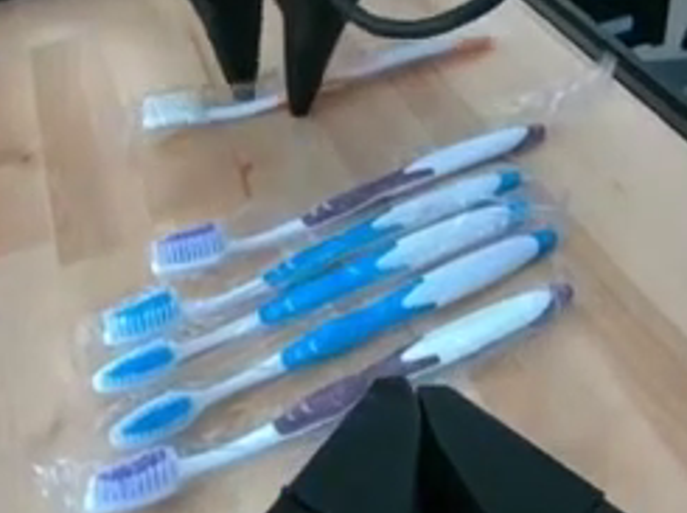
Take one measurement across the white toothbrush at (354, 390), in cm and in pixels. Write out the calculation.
Actual span ≈ 19.4 cm
Endpoints: (85, 504), (571, 299)
Span in pixels = √((571 − 85)² + (504 − 299)²) = 527 px
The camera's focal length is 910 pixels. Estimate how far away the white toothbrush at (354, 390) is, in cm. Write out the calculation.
Distance = focal length × actual span / span in pixels = 910 × 19.4 / 527 = 33.5 cm
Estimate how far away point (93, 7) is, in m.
0.60
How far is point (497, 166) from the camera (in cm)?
42.3
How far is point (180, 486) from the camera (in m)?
0.31
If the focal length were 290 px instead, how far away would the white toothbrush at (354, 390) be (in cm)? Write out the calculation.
Distance = focal length × actual span / span in pixels = 290 × 19.4 / 527 = 10.7 cm
